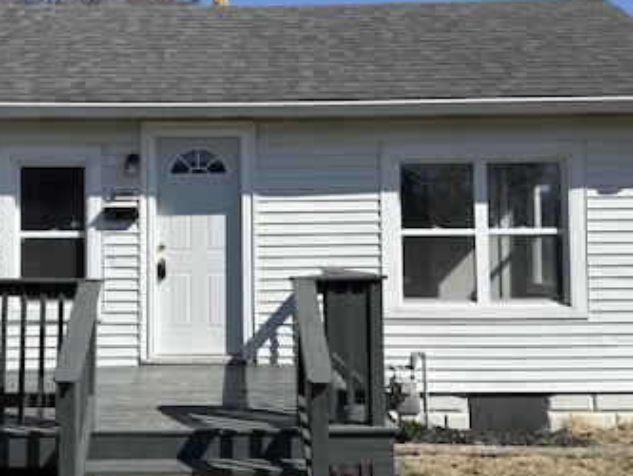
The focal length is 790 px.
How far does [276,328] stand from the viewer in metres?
7.22

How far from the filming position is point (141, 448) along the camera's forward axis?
4.78m

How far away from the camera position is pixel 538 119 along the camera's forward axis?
7.49 m

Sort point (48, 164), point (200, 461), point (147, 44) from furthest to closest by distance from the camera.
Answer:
point (147, 44) > point (48, 164) > point (200, 461)

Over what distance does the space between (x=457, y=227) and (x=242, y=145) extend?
212 cm

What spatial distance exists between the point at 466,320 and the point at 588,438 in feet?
4.56

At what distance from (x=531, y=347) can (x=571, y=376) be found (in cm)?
44

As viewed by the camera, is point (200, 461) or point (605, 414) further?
point (605, 414)

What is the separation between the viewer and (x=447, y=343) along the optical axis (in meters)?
7.45

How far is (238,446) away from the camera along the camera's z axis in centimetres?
485

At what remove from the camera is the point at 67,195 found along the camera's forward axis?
7.06m

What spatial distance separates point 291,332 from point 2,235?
9.08 ft

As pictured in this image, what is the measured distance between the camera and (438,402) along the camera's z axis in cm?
746

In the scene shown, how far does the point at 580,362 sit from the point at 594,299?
0.58 meters

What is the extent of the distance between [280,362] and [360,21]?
4.22m

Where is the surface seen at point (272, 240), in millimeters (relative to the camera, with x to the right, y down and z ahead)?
(-406, 24, 7253)

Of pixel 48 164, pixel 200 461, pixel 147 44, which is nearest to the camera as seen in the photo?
pixel 200 461

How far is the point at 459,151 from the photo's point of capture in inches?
293

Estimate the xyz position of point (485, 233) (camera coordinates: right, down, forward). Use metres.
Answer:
(1.52, -0.05, 7.49)

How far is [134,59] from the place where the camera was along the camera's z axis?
304 inches

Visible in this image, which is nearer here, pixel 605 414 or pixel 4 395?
pixel 4 395

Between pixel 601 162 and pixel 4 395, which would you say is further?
pixel 601 162

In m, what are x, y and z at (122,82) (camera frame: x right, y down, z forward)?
(-1.79, -1.43, 7.10)
